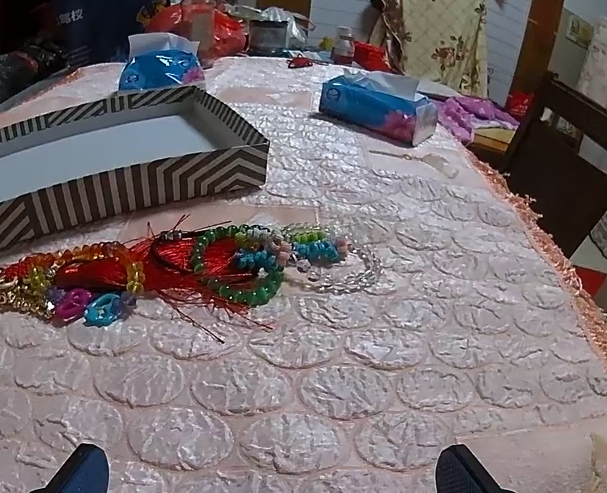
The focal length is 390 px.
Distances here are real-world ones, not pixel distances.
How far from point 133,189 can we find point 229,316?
0.127m

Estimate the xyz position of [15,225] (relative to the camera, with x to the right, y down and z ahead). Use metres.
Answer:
(-0.195, -0.027, 0.216)

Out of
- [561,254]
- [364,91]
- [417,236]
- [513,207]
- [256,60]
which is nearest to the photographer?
[417,236]

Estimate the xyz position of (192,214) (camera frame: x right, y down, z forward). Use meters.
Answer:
(-0.077, -0.024, 0.269)

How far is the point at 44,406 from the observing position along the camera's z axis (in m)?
0.136

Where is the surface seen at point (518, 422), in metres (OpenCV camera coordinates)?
(0.114, 0.082, 0.163)

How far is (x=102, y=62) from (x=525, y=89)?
3.310 m

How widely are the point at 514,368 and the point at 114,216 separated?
0.925 ft

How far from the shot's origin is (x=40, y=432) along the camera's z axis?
125 millimetres

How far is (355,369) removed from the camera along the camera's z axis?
17.8 cm

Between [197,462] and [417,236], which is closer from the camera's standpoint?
[197,462]

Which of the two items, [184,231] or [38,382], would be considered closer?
[38,382]

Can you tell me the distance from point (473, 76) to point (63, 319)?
3241 mm

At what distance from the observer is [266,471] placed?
131 mm

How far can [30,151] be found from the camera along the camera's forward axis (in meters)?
0.359

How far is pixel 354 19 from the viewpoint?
100.97 inches

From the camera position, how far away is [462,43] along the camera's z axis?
2555 millimetres

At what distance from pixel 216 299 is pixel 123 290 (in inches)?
2.08

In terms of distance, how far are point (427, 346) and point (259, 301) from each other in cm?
9.4

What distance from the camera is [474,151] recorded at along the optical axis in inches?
71.42

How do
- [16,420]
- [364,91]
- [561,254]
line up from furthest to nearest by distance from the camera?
1. [364,91]
2. [561,254]
3. [16,420]

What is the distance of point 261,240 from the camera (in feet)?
0.732

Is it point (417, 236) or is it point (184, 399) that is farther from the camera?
point (417, 236)
